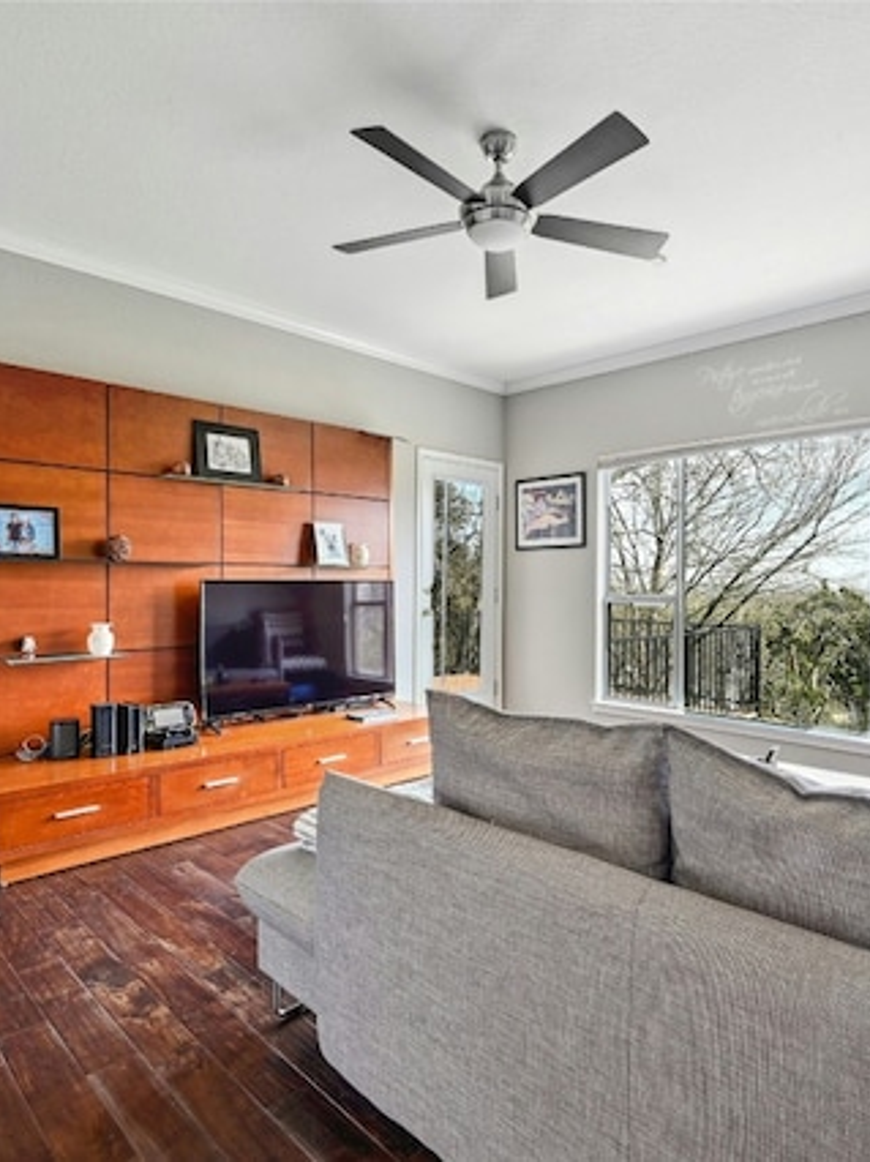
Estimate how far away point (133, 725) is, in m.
3.285
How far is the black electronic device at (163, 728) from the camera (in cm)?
338.5
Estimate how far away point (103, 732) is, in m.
3.236
